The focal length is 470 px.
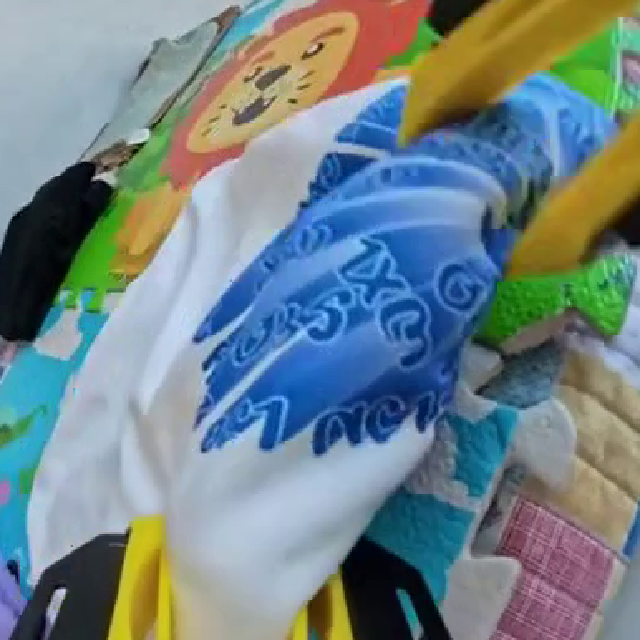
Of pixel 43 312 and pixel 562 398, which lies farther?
pixel 43 312

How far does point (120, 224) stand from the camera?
750 mm

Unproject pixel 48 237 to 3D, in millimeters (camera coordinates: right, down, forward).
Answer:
(-469, -181, 778)

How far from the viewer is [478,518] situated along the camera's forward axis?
22.9 centimetres

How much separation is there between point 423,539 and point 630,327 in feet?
0.645

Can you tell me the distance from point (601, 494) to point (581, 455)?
28 mm

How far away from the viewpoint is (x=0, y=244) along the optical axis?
107.0 cm

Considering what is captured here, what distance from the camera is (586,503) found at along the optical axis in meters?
0.243

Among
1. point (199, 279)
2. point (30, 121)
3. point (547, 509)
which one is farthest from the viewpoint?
point (30, 121)

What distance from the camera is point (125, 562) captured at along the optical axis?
3.26 inches

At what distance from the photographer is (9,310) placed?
81.3 cm

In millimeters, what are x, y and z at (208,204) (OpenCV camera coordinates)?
(-90, -101, 400)

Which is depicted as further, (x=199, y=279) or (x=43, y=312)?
(x=43, y=312)

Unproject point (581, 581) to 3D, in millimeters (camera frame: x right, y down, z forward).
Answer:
(163, 136, 227)

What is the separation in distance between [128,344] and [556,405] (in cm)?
31.6

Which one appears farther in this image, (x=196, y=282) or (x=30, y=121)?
(x=30, y=121)

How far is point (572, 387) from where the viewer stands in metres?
0.267

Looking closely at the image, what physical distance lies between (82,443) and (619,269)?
41.5 cm

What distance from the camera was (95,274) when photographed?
70.7cm

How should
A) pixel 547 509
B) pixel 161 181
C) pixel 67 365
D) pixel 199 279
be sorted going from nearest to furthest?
pixel 547 509, pixel 199 279, pixel 67 365, pixel 161 181

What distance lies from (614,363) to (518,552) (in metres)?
0.134

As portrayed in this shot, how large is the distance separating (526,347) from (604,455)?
3.17 inches

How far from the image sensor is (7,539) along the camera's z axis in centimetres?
47.6
